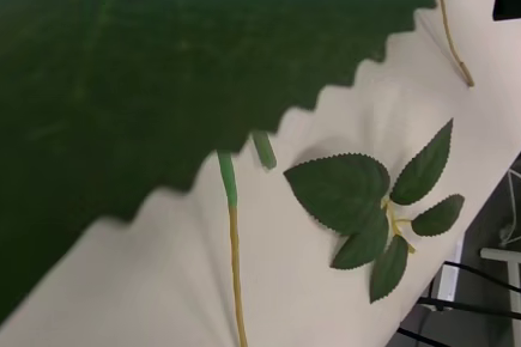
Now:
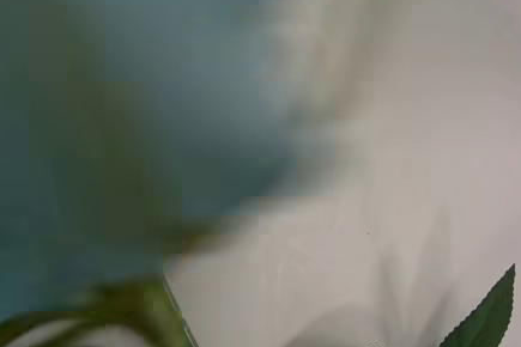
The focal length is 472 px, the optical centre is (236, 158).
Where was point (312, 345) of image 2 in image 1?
[321, 153]
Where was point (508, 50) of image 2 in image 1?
out of view
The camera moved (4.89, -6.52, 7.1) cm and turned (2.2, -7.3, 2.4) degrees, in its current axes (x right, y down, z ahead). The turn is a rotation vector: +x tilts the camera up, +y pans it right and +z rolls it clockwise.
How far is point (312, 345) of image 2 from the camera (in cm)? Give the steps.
Match in image 1: (321, 153)
Lens distortion: small
With the camera's turn undone = (321, 153) rotated by (-2.2, 7.3, -2.4) degrees = (385, 166)
Shift in y = 166 − 345 = -179 px
Pixels from centre = 166 − 158 = 8 px
Depth = (focal length × move down − pixels from centre × move ahead) / shift = (472 × (-6.52) − 8 × 7.1) / (-179) = (-3077.44 − 56.8) / (-179) = -3134.24 / (-179) = 17.5 cm
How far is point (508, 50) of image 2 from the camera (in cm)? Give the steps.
Match in image 1: out of view, so can't triangulate
Depth ≈ 29.3 cm
